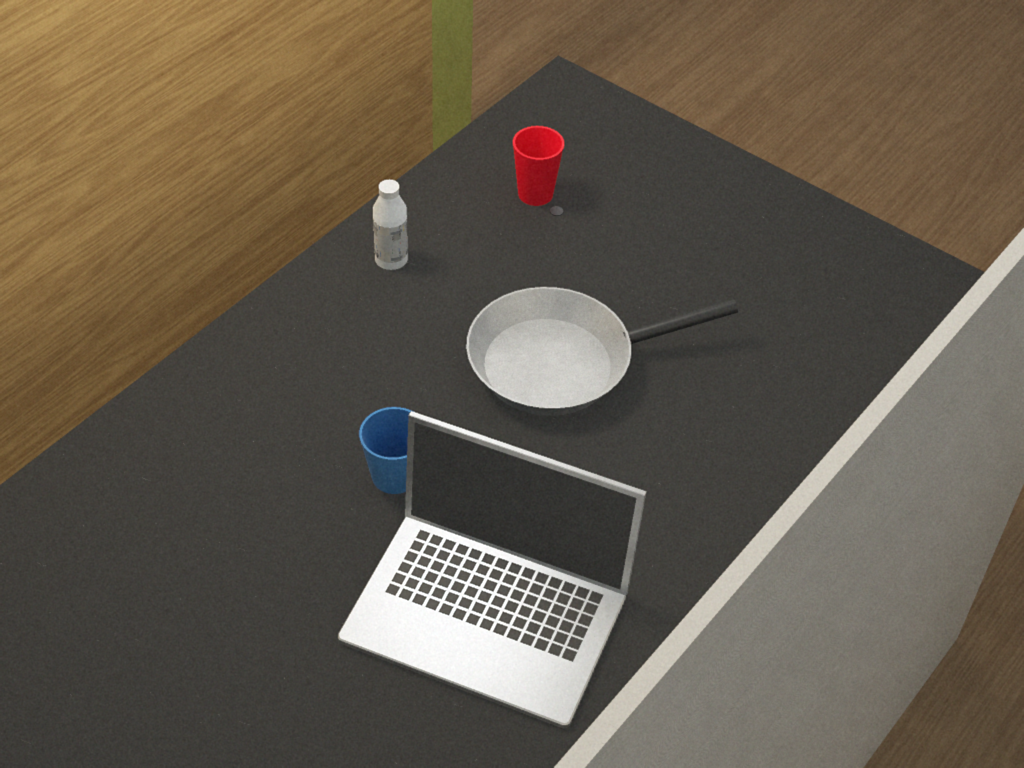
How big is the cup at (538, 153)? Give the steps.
Actual size ≈ 12.6 cm
Edge pixels: (538, 126), (538, 205)
Size in pixels = 205 - 126 = 79 px
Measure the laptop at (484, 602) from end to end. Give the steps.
Actual size ≈ 30.7 cm
Edge pixels: (455, 687), (535, 454)
Size in pixels = √((535 - 455)² + (687 - 454)²) = 246 px
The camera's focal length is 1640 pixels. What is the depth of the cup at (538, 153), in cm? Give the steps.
Depth = focal length × actual size / size in pixels = 1640 × 12.6 / 79 = 261.6 cm
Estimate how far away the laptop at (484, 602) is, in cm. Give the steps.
Depth = focal length × actual size / size in pixels = 1640 × 30.7 / 246 = 204.7 cm
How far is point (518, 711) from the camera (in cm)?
203.5
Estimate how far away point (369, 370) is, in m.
2.41
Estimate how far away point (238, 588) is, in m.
2.15
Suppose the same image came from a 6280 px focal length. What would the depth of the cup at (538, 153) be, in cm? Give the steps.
Depth = focal length × actual size / size in pixels = 6280 × 12.6 / 79 = 1001.6 cm
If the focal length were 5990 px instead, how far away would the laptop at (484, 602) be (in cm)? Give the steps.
Depth = focal length × actual size / size in pixels = 5990 × 30.7 / 246 = 747.5 cm
